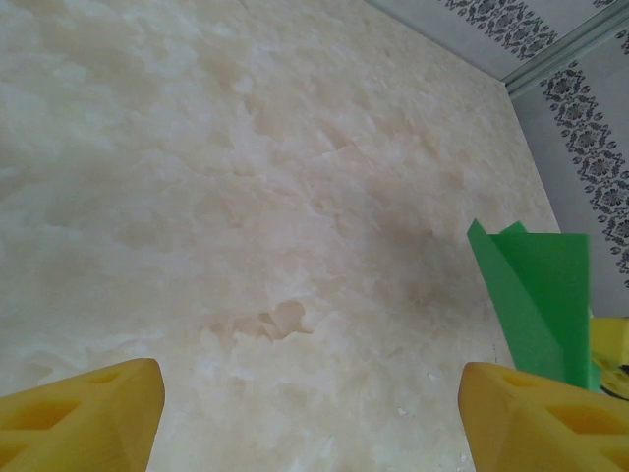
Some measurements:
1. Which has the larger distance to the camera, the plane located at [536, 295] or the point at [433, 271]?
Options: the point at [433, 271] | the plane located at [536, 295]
the point at [433, 271]
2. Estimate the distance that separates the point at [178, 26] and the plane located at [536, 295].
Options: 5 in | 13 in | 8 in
13 in
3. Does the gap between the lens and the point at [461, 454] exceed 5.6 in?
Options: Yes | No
Yes
